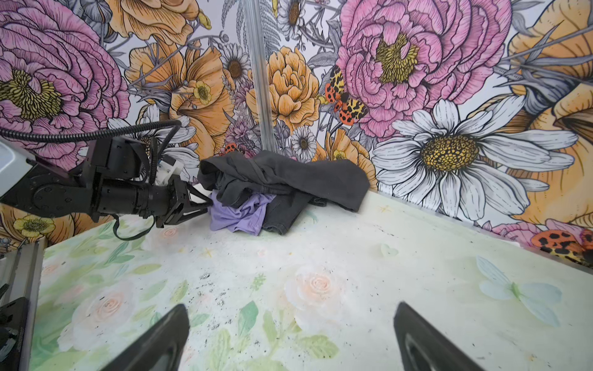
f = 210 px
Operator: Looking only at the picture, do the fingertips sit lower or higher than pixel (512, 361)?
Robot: higher
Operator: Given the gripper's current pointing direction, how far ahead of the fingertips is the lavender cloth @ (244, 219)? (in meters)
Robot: 0.346 meters
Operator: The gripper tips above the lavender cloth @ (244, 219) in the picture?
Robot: no
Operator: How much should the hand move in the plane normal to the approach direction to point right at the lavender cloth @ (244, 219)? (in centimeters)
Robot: 10.3 centimeters left; 17.4 centimeters down
